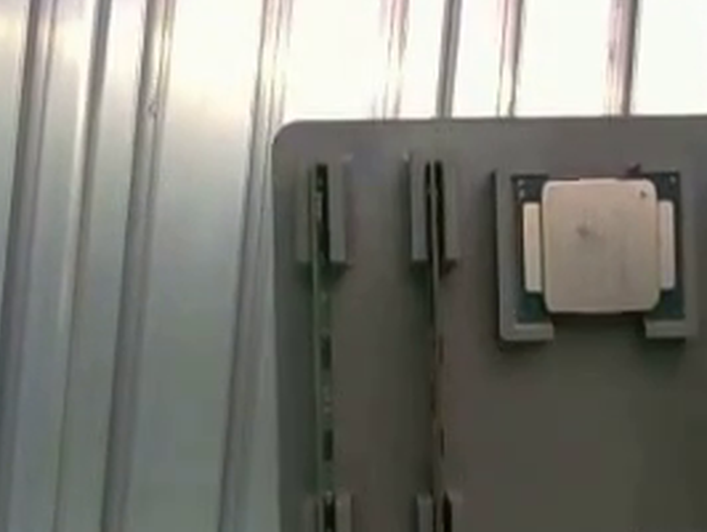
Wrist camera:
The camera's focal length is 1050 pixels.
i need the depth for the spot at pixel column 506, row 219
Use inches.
13.4
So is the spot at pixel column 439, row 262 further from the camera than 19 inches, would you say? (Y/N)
N.
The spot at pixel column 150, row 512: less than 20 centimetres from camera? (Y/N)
N.
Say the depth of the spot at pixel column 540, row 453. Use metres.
0.344
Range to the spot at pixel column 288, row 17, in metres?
0.364
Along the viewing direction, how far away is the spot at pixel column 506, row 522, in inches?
13.5
